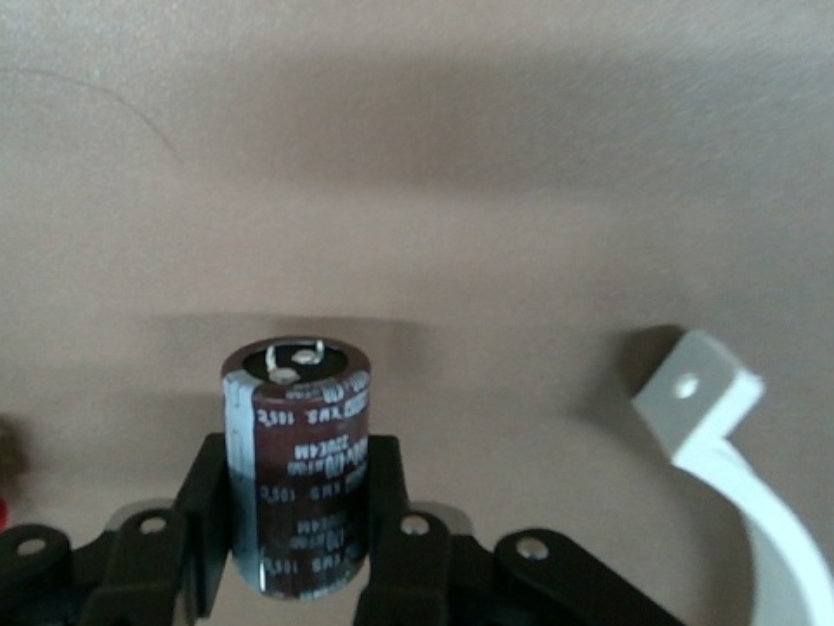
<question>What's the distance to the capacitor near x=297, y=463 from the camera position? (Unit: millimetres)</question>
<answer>Approximately 129 millimetres.</answer>
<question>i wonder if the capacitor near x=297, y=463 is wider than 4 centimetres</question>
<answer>no</answer>
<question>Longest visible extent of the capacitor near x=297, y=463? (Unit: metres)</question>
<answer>About 0.053 metres.</answer>
